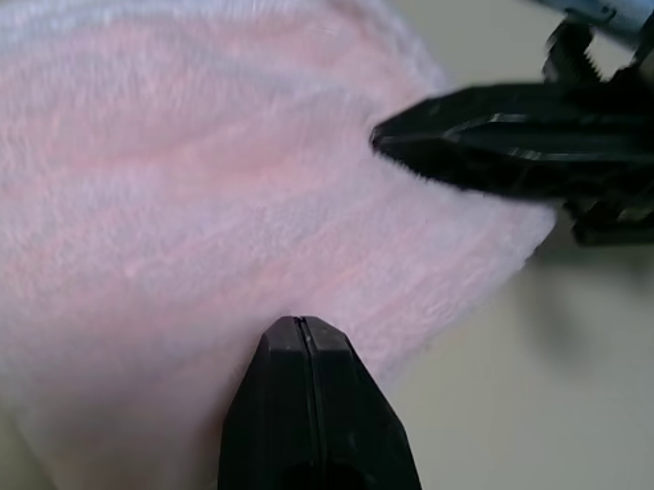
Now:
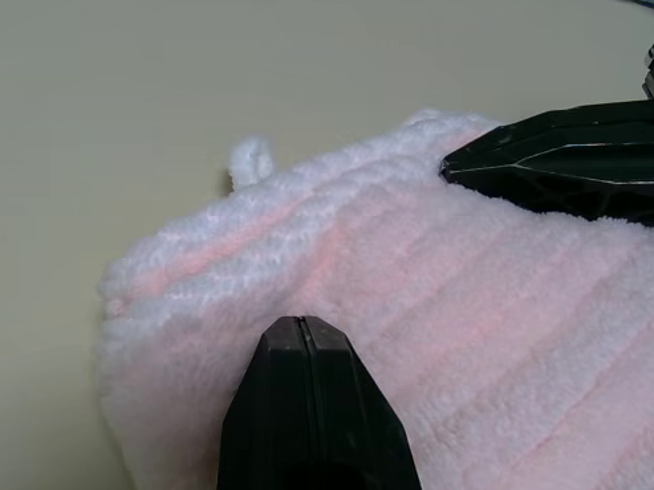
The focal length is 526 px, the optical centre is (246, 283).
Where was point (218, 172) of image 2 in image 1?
hidden
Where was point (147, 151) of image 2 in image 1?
hidden
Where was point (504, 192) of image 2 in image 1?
moved
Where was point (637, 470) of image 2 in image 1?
[357, 311]
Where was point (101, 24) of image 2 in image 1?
out of view
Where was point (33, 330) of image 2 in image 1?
out of view
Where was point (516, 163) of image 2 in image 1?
moved
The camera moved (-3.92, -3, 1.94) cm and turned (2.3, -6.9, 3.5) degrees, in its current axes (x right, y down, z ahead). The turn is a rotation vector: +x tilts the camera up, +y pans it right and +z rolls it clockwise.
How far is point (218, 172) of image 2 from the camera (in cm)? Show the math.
Same point in image 1: hidden, so can't triangulate
Estimated depth ≈ 19.6 cm
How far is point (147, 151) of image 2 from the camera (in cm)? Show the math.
Same point in image 1: hidden, so can't triangulate
Estimated depth ≈ 20.1 cm
